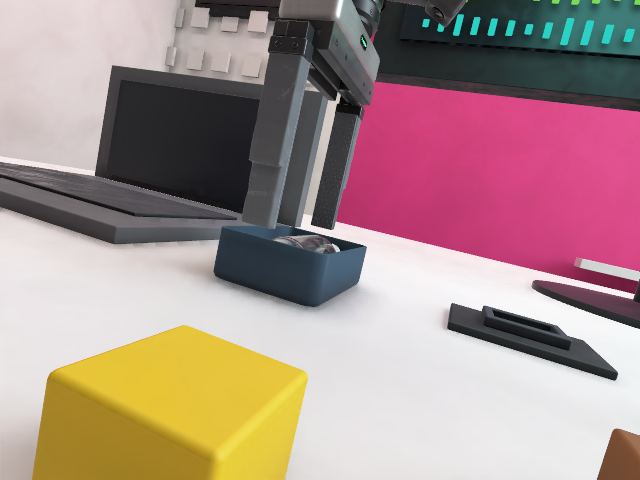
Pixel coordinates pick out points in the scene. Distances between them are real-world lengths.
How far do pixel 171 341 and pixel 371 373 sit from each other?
0.137 metres

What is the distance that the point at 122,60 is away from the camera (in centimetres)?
269.6

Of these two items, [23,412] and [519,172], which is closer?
[23,412]

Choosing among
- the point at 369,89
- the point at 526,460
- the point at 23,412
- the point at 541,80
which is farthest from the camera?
the point at 541,80

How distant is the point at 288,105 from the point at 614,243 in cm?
255.6

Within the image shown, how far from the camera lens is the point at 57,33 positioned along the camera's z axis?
89.33 inches

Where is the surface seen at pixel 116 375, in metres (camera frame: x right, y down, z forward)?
(-0.042, 0.028, 0.081)

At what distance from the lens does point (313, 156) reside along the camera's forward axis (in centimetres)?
76.4

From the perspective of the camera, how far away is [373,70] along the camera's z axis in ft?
1.213

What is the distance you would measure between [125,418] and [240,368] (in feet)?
0.097

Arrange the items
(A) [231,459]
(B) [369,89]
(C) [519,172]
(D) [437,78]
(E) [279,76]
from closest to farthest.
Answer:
(A) [231,459] < (E) [279,76] < (B) [369,89] < (D) [437,78] < (C) [519,172]

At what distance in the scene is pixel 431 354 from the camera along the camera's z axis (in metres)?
0.265

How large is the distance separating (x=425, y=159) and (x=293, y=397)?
2.590 metres

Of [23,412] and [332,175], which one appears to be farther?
[332,175]

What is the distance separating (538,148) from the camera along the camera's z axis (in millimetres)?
2307

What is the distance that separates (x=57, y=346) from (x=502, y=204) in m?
2.542

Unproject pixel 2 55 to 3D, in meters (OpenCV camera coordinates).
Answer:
(-1.663, -0.966, 2.048)

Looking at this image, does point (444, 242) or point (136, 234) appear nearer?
point (136, 234)

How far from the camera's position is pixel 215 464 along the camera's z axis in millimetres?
65

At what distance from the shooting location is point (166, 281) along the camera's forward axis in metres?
0.295

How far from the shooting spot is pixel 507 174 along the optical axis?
236.7 cm

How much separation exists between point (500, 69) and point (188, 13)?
297.4 centimetres

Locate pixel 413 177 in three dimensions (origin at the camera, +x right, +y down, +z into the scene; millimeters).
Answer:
(611, -409, 2557)
